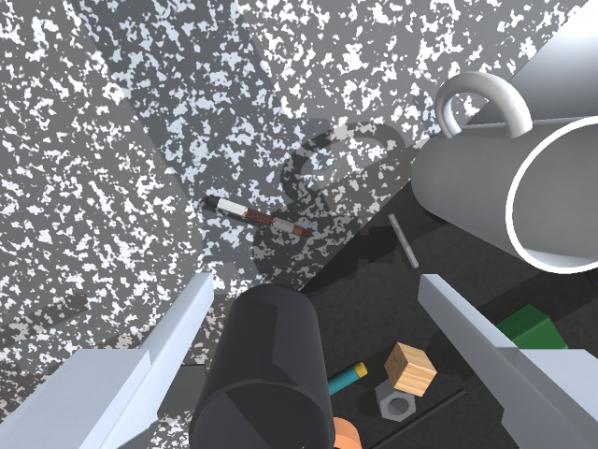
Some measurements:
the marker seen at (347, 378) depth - 11.1 inches
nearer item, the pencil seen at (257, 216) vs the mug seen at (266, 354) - The mug
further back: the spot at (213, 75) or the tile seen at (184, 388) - The tile seen at (184, 388)
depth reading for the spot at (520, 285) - 10.7 inches
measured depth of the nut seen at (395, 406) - 11.7 inches
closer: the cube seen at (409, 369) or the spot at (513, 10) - The spot at (513, 10)
